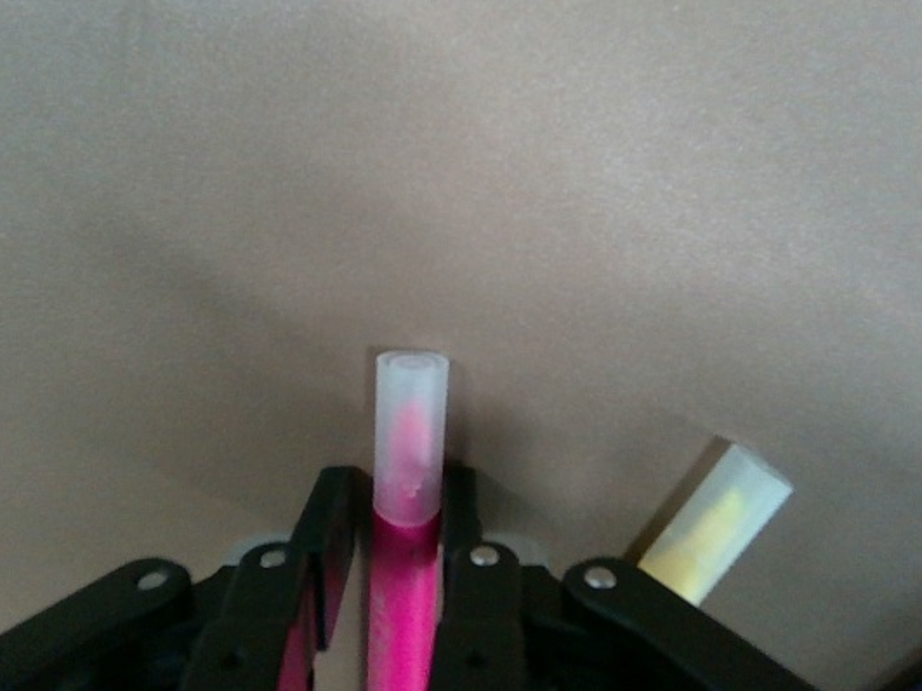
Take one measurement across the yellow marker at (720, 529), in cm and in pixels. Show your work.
Physical size ≈ 1.6 cm
Opposite edges: (686, 502), (744, 548)
Size in the image = √((744 − 686)² + (548 − 502)²) = 74 px
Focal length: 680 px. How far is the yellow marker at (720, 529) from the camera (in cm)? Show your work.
Distance = focal length × physical size / size in the image = 680 × 1.6 / 74 = 14.7 cm
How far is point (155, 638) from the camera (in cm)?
10.5
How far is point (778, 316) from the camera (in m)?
0.146
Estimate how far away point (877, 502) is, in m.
0.156
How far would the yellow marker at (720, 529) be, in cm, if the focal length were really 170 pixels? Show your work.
Distance = focal length × physical size / size in the image = 170 × 1.6 / 74 = 3.7 cm
